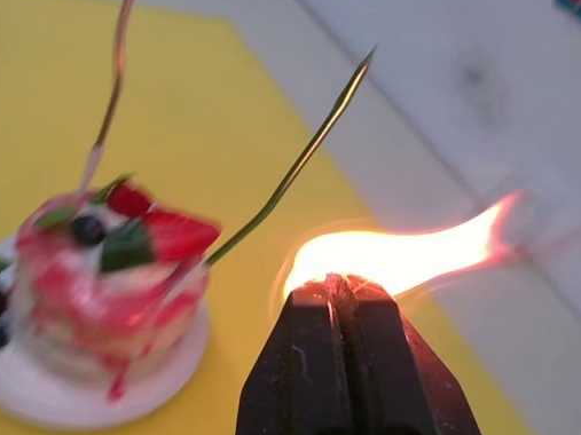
- the cake width across: 0.08 metres
- the cake range from camera: 0.19 metres
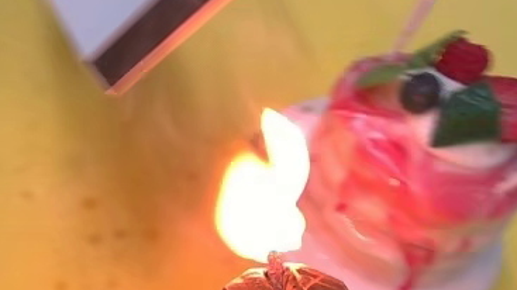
- the cake range from camera: 0.20 metres
